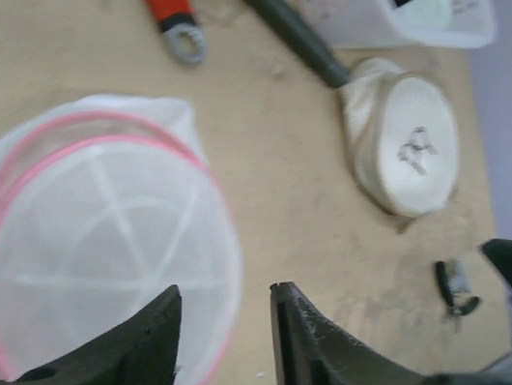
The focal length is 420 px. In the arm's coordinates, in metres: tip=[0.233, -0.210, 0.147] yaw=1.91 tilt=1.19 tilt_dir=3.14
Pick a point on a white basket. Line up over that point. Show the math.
White basket: pixel (349, 11)
Going straight down, the gripper lands at: (96, 302)
Gap right in the picture ≈ 0.167 m
Gap up in the picture ≈ 0.247 m
Picture right, in the arm's axes = (cos(yaw), sin(yaw)) = (cos(1.91), sin(1.91)) = (-0.333, 0.943)
Picture up, in the arm's axes = (-sin(yaw), cos(yaw)) = (-0.943, -0.333)
Move = gap right × picture right + gap up × picture up = 0.167 × (-0.333, 0.943) + 0.247 × (-0.943, -0.333) = (-0.289, 0.075) m
New position = tip + move = (0.233, -0.210) + (-0.289, 0.075) = (-0.056, -0.135) m
Length of the move = √((-0.289)² + 0.075²) = 0.299 m
Already lined up (within 0.02 m)? 0.299 ≥ 0.02, so no
